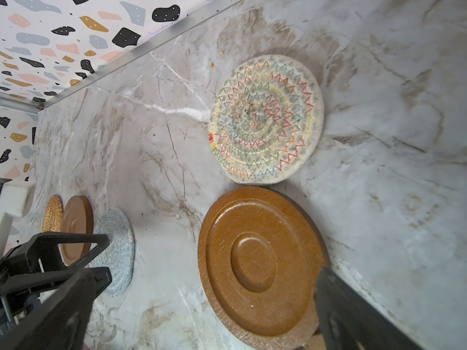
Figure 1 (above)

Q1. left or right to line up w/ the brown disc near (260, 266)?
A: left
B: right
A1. B

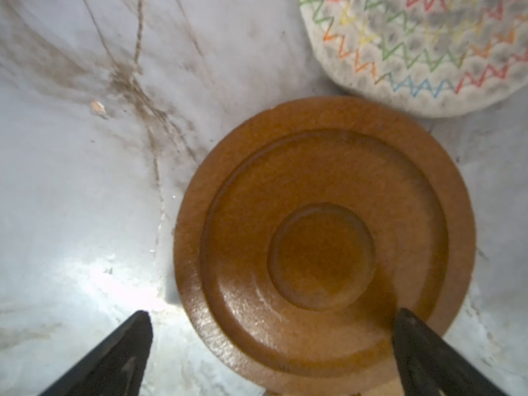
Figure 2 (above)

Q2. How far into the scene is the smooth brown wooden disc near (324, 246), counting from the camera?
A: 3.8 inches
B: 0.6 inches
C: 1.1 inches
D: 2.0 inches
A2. A

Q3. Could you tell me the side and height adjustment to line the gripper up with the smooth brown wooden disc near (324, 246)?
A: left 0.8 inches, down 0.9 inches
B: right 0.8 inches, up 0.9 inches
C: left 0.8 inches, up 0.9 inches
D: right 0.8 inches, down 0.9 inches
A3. B

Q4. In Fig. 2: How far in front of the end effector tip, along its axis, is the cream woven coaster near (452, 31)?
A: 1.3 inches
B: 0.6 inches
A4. A

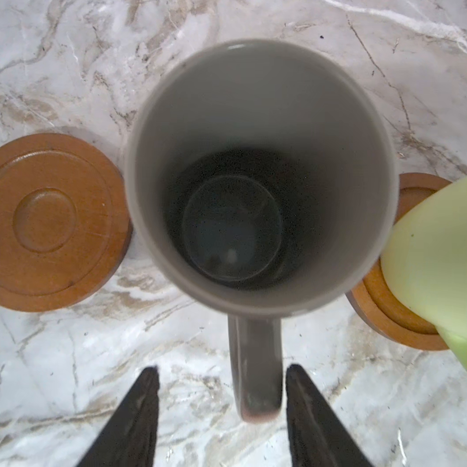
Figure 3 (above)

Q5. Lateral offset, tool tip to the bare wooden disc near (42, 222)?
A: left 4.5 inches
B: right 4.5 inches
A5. A

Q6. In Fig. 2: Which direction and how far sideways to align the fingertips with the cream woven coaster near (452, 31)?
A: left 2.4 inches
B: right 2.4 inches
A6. B

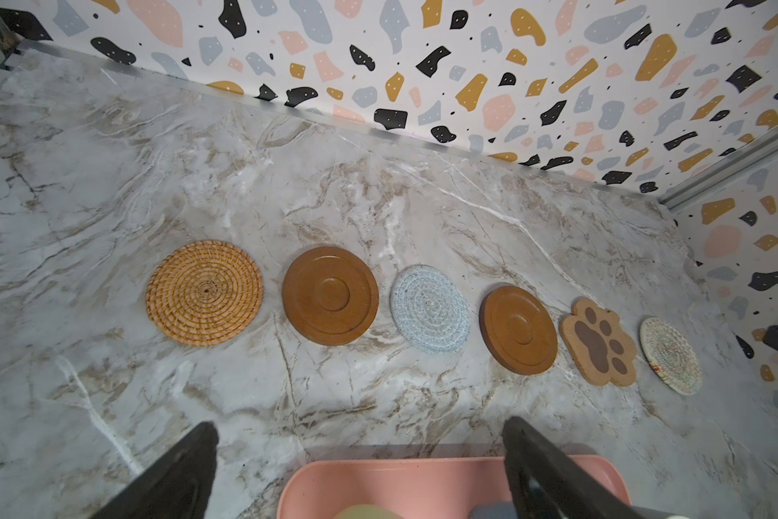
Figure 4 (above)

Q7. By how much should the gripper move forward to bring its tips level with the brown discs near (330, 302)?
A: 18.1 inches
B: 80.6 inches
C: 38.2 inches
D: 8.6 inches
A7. D

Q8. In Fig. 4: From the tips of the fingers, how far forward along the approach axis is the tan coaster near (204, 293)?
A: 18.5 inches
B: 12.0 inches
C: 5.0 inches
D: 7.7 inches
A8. D

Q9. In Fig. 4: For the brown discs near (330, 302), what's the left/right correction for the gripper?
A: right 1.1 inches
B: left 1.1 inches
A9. B

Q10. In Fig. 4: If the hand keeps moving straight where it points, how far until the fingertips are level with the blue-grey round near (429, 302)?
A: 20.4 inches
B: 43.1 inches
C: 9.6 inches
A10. C

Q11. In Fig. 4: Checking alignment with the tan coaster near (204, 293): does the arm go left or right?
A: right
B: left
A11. B

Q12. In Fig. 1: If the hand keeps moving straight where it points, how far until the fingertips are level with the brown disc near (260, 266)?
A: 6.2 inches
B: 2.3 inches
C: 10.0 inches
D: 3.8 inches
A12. B

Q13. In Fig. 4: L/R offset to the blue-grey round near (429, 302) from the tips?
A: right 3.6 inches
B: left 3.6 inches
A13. A

